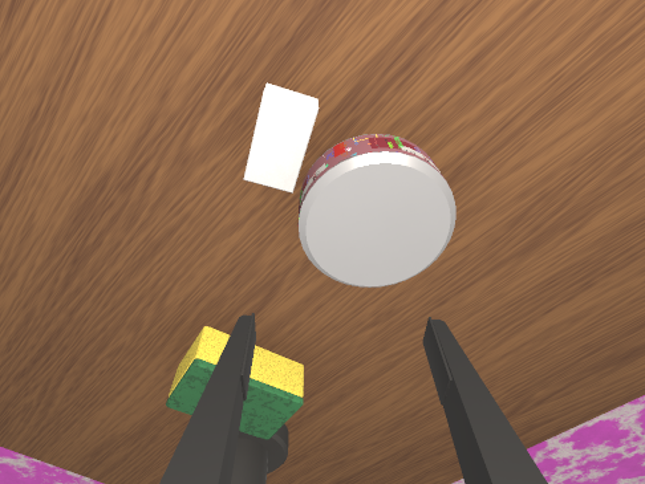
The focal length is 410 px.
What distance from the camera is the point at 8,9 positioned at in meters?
0.187

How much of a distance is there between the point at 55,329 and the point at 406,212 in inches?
10.75

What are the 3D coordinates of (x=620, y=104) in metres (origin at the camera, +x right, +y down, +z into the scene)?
(0.157, -0.073, 0.221)

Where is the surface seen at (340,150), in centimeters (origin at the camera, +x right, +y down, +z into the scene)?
(0.9, -4.8, 21.3)

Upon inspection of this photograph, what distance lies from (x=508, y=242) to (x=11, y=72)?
0.298m

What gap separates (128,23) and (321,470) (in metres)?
0.421

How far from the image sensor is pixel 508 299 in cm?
29.5

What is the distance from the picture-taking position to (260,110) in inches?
7.74

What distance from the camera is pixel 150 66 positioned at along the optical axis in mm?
202

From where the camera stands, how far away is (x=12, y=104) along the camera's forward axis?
0.210 metres

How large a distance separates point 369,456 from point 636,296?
0.898 ft

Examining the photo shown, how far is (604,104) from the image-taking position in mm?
221

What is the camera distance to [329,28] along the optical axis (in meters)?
0.196

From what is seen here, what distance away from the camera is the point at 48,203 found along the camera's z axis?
24.2 centimetres
